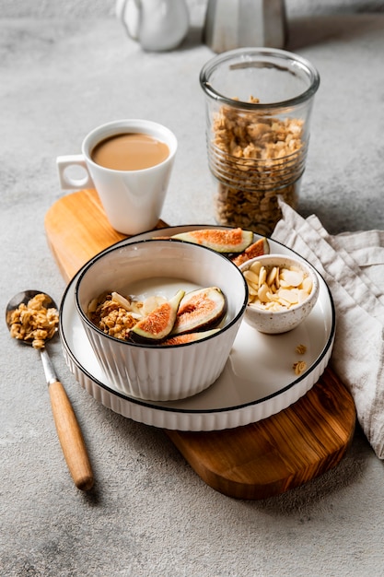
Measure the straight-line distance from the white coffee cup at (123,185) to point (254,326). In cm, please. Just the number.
18.6
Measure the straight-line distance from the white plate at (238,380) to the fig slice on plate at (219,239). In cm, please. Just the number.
14.5
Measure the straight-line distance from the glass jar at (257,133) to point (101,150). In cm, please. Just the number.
13.8
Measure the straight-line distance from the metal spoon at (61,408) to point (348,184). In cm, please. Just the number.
43.1
